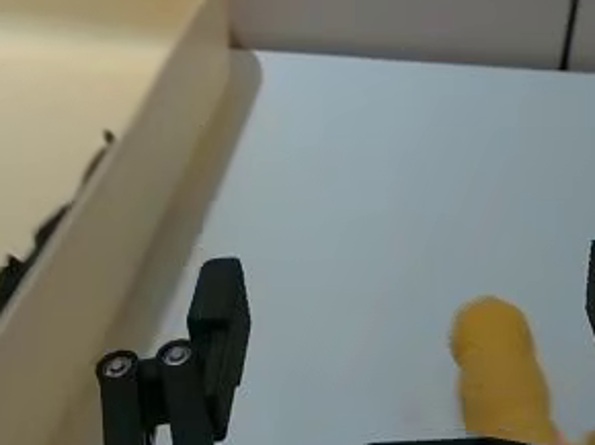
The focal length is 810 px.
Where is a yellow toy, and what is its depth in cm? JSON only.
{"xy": [503, 376], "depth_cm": 23.9}
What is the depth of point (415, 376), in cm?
29.8
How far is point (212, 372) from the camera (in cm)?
15.0
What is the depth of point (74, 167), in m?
0.373
